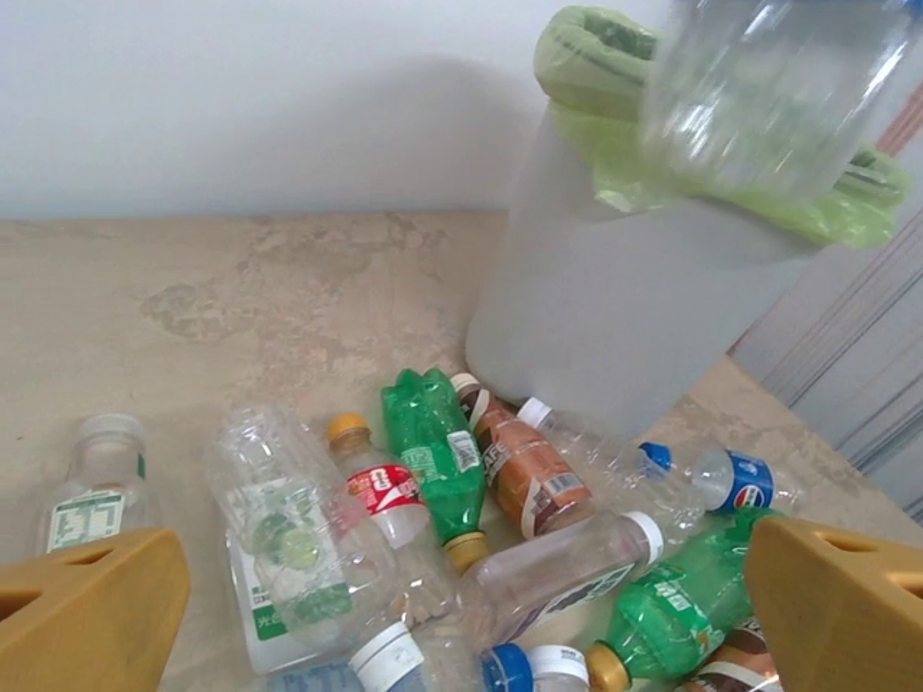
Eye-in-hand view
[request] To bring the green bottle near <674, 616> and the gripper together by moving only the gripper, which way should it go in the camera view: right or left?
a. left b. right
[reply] b
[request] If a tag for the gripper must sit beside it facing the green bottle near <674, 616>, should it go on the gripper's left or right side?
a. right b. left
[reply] a
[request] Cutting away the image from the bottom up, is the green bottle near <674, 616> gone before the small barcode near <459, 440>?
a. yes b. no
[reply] a
